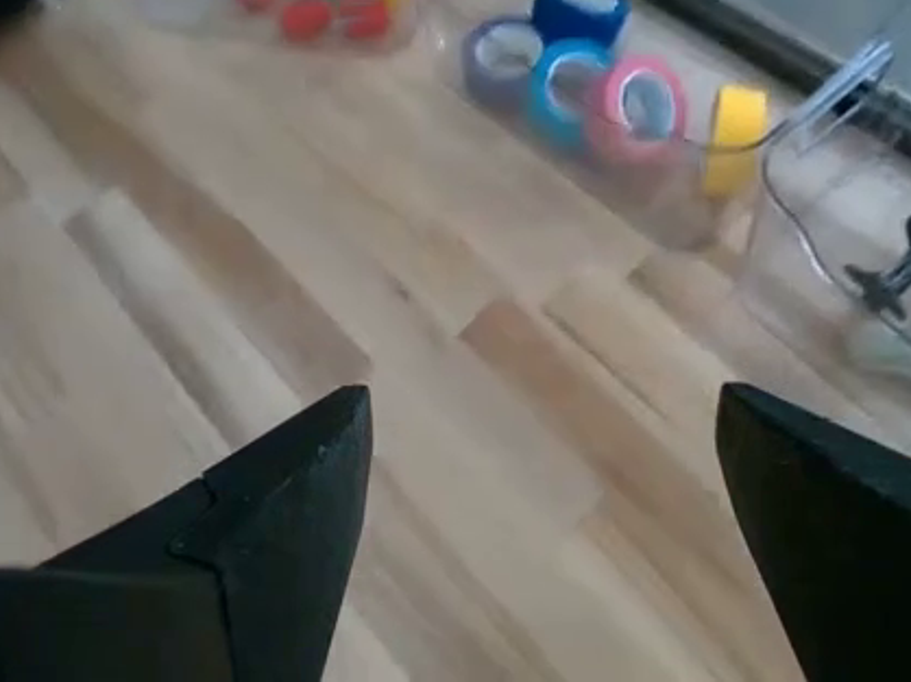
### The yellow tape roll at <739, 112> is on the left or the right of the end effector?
Right

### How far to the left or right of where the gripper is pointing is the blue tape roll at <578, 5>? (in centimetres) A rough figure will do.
Right 5 centimetres

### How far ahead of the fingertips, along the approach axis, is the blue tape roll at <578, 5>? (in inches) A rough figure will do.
16 inches

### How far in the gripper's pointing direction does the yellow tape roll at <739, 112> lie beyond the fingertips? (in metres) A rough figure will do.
0.30 metres

